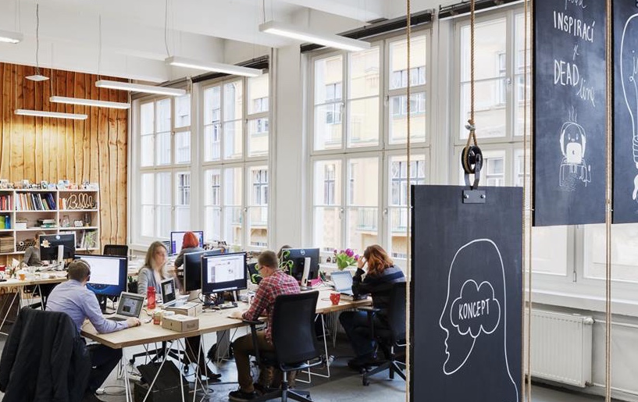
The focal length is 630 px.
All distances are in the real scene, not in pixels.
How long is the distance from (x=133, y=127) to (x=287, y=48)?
16.9ft

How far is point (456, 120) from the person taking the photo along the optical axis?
280 inches

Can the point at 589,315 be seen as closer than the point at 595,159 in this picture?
No

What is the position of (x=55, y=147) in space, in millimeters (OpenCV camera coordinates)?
(-5080, -1036, 11869)

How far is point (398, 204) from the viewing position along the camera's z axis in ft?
25.6

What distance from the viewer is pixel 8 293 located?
818 centimetres

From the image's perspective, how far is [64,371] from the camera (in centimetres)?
418

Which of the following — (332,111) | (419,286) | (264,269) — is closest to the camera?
(419,286)

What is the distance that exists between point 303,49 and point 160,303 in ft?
14.3

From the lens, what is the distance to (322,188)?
8785 millimetres

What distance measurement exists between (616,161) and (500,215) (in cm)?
130

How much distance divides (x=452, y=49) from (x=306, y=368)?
3863mm

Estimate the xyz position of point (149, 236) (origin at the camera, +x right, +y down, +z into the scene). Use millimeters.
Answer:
(-3461, 720, 12583)

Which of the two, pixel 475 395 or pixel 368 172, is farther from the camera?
pixel 368 172

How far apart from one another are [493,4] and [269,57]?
361 cm

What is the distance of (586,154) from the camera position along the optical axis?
3.09 m

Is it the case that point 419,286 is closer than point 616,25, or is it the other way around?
point 419,286

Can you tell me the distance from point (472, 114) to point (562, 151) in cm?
70

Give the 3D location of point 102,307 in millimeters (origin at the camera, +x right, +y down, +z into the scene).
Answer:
(-2276, 1124, 6416)

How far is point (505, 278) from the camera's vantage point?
2.51m

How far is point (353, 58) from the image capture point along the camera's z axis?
8.48m

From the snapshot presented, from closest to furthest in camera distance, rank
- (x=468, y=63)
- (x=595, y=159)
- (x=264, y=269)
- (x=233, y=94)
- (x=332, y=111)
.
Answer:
(x=595, y=159) → (x=264, y=269) → (x=468, y=63) → (x=332, y=111) → (x=233, y=94)

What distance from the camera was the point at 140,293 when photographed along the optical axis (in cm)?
594
